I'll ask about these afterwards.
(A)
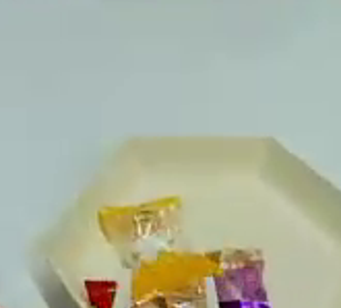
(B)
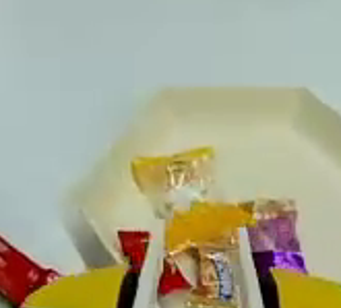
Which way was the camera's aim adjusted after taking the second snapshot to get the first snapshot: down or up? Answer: up
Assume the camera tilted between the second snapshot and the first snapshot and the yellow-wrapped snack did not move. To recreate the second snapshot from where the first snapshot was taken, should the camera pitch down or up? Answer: down
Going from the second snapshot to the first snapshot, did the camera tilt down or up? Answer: up
